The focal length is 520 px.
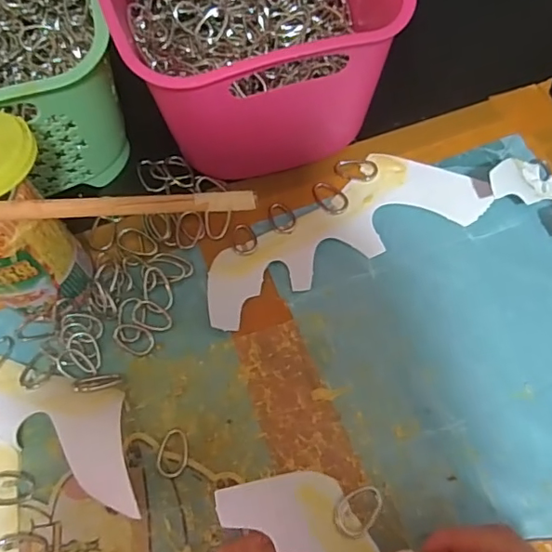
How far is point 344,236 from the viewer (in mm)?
390

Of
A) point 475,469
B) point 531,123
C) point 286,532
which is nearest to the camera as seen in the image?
point 286,532

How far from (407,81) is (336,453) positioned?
1.213 feet

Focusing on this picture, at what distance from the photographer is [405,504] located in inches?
12.38

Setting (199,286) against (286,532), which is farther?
(199,286)

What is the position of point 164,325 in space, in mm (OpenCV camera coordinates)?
(-78, 35, 366)

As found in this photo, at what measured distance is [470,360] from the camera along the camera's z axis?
1.149 feet

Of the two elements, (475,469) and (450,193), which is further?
(450,193)

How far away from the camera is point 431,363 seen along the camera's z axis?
348 mm

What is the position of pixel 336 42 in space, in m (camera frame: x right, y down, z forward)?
(0.038, -0.146, 0.328)

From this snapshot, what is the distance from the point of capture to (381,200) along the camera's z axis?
15.80 inches

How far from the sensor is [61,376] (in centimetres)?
34.8

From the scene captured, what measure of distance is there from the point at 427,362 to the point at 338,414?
0.07 metres

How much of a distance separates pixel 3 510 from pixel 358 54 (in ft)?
1.18

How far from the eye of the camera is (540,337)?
355mm

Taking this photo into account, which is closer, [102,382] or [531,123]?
[102,382]

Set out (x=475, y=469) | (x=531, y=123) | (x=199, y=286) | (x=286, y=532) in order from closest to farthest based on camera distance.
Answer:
(x=286, y=532)
(x=475, y=469)
(x=199, y=286)
(x=531, y=123)

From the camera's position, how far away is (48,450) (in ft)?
1.10

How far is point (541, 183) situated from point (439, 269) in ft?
0.34

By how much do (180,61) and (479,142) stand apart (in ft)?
0.80

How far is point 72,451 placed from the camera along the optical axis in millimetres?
311

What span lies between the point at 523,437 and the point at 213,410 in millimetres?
198

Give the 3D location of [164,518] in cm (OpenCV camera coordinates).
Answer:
(-6.7, 14.6, 31.6)
